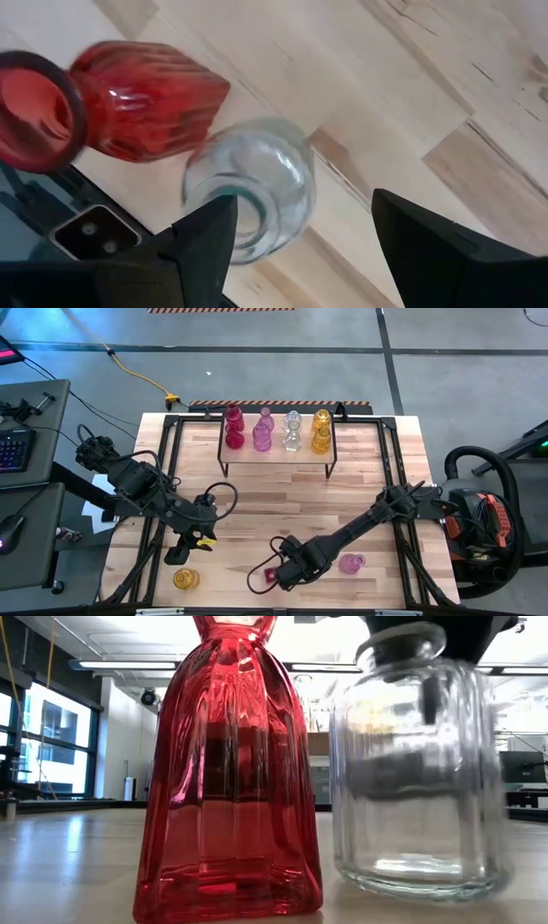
left-right and up-down from the gripper's centerline to the red vase near [129, 99] ... Left by 0.070 metres, then up by 0.038 metres.
the red vase near [129, 99] depth along approach from the fingertips ... 0.014 metres.
